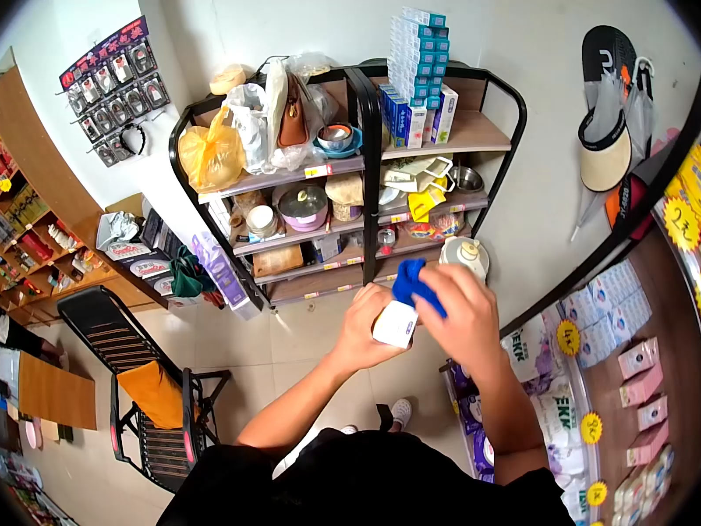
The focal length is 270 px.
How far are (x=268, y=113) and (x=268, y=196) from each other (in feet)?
2.080

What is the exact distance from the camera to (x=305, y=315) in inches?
70.09

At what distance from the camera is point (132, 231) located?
3.730 feet

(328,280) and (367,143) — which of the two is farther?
(328,280)

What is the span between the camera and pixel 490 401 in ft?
0.921

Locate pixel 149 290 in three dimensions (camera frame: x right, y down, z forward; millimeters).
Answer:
(-1430, 205, 1514)

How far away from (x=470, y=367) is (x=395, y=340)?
0.321 feet

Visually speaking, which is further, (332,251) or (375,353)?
(332,251)

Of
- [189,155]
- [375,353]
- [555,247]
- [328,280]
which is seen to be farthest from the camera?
[328,280]

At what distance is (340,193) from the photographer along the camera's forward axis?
1.071 meters

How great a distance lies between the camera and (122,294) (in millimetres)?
1867

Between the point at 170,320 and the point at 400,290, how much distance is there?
211.5cm

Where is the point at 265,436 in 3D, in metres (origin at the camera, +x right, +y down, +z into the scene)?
(-0.130, 0.267, 0.335)

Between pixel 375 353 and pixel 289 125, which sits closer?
pixel 375 353

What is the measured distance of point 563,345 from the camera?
20.32 inches

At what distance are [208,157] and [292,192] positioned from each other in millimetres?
448

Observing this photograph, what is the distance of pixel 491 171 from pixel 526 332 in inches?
33.25

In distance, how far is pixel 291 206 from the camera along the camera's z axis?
116.8 centimetres

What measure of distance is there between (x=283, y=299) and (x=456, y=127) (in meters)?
1.469

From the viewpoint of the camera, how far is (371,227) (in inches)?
49.33

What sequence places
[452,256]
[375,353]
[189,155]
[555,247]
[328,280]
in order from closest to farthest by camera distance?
[375,353], [189,155], [555,247], [452,256], [328,280]

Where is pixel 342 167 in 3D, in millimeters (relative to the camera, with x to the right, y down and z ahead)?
(-29, -352, 943)

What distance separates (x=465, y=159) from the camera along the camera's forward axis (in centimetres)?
136.2
